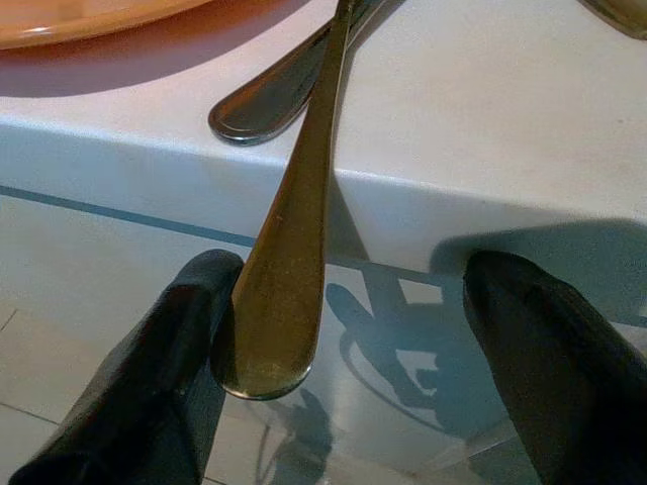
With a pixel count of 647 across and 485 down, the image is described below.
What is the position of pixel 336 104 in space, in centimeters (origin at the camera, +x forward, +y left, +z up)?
(10.1, -0.3, 3.3)

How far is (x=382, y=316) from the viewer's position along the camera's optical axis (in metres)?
0.168

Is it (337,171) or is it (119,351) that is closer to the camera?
(119,351)

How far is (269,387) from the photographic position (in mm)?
71

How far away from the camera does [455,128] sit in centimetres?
9.5

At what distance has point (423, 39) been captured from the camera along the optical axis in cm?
11.2

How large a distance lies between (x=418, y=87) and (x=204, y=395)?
3.38 inches

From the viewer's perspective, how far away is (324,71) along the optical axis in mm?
104

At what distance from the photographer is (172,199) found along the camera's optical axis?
4.52 inches

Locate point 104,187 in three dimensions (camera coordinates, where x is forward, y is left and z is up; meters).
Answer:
(0.119, 0.064, 0.015)

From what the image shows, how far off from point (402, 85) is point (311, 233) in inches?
1.92

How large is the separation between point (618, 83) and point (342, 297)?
110 mm

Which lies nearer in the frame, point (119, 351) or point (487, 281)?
point (119, 351)

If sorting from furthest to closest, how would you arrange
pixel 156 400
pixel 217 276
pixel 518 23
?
pixel 518 23 → pixel 217 276 → pixel 156 400

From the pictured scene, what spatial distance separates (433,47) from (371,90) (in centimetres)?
2.3

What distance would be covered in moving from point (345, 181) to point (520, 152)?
0.129 ft

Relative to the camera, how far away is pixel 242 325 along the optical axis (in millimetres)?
76

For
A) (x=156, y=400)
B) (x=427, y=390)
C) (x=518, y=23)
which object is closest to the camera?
(x=156, y=400)

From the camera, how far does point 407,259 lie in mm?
109

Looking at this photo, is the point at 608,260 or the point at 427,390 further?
the point at 427,390

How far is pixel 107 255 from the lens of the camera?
0.645 feet

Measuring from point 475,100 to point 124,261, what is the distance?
16.9 cm

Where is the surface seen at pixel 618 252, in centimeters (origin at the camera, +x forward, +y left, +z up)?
(8.8, -6.4, -0.3)
